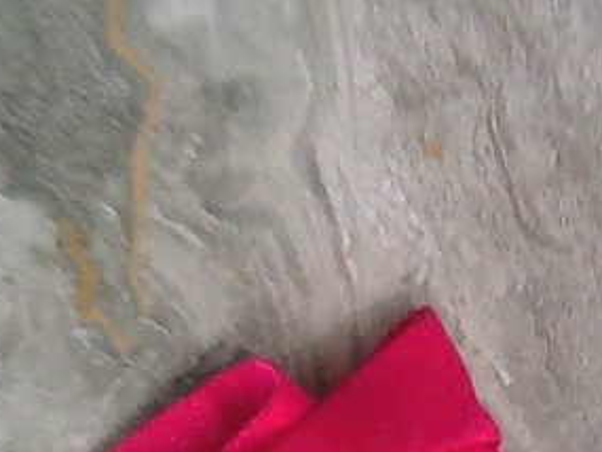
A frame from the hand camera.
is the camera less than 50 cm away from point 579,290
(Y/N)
Y
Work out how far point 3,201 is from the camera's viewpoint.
16.0 cm
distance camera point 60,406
16.9 cm
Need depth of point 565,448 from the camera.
23.4 cm
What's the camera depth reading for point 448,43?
19.6 cm
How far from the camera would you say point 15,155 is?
16.0 cm
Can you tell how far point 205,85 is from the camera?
17.3 cm
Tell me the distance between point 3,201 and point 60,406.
4.2 cm
